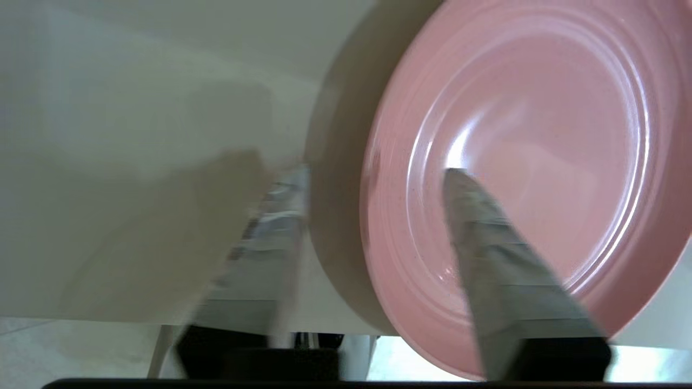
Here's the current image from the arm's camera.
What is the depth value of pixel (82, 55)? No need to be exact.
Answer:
12 centimeters
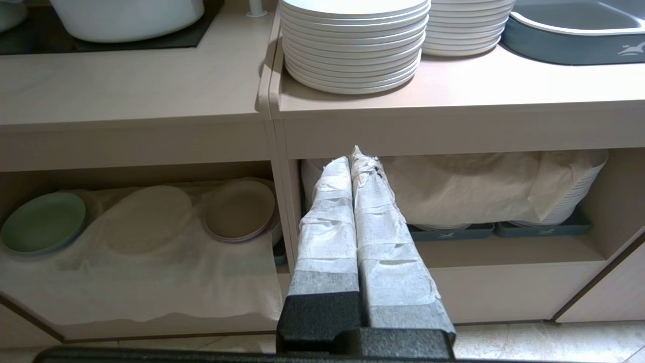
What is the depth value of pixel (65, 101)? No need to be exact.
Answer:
53 centimeters
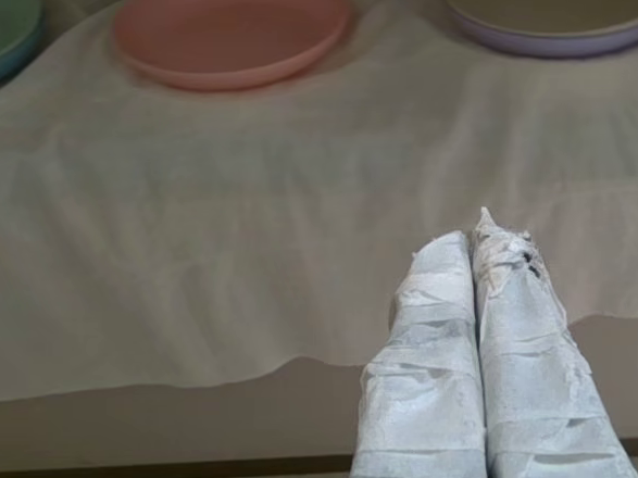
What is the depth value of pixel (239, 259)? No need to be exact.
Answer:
57 centimeters
